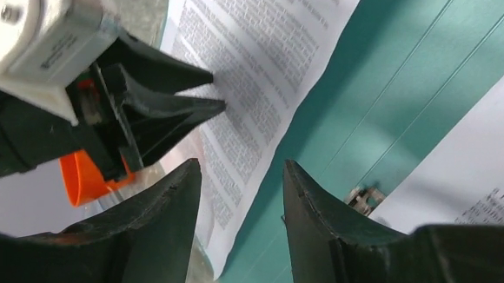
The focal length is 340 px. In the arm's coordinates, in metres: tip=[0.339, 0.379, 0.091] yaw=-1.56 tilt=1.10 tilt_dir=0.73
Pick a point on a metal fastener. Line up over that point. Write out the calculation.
Metal fastener: pixel (363, 198)
Spot straight below the gripper: (343, 146)
Error right in the picture ≈ 0.015 m
Error up in the picture ≈ -0.025 m
Picture right, in the arm's axes = (cos(yaw), sin(yaw)) = (cos(-1.56), sin(-1.56)) = (0.011, -1.000)
Picture up, in the arm's axes = (-sin(yaw), cos(yaw)) = (1.000, 0.011)
Move = error right × picture right + error up × picture up = 0.015 × (0.011, -1.000) + (-0.025) × (1.000, 0.011) = (-0.025, -0.015) m
Target = tip + move = (0.339, 0.379) + (-0.025, -0.015) = (0.314, 0.364) m
Distance to move = √((-0.025)² + (-0.015)²) = 0.029 m
Lined up to begin with (within 0.02 m)? 0.029 ≥ 0.02, so no
